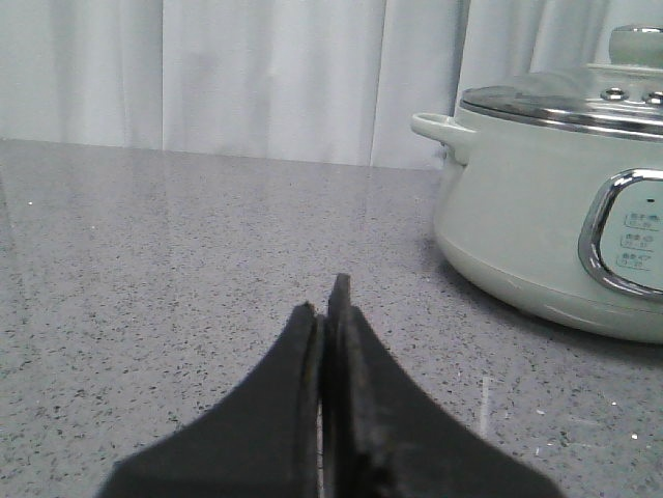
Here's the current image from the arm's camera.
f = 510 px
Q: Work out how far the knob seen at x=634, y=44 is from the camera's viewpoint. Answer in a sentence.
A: The camera's distance to the knob seen at x=634, y=44 comes out to 350 mm.
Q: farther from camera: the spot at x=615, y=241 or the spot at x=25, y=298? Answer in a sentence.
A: Of the pair the spot at x=615, y=241 and the spot at x=25, y=298, the one farther out is the spot at x=25, y=298.
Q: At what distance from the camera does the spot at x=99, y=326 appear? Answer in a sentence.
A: The z-distance from the camera to the spot at x=99, y=326 is 305 mm.
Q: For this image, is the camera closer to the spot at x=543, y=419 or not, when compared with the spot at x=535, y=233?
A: Yes
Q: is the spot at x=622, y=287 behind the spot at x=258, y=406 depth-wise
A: Yes
